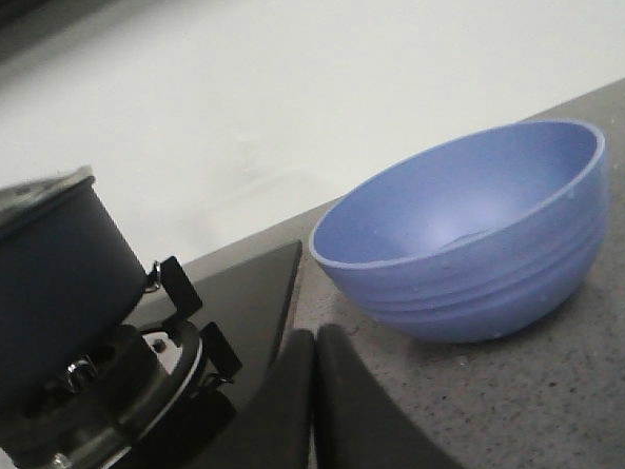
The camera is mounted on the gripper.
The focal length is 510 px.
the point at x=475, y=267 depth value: 7.7 in
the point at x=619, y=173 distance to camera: 13.5 in
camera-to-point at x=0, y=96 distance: 22.7 in
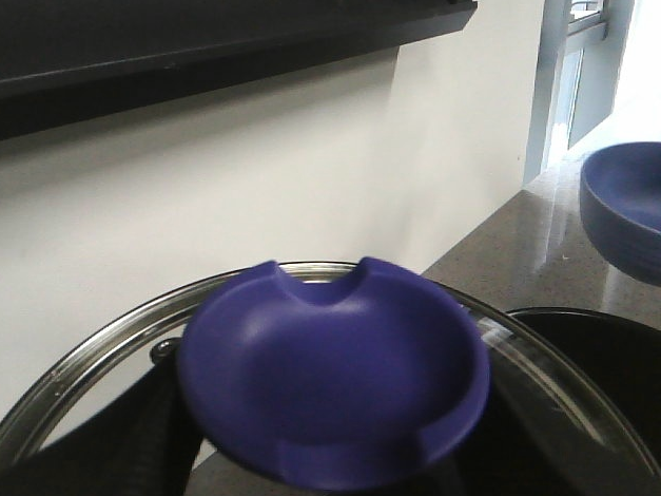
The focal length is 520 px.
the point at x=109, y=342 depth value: 6.8 in
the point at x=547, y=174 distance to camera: 36.8 in
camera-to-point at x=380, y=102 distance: 19.6 in
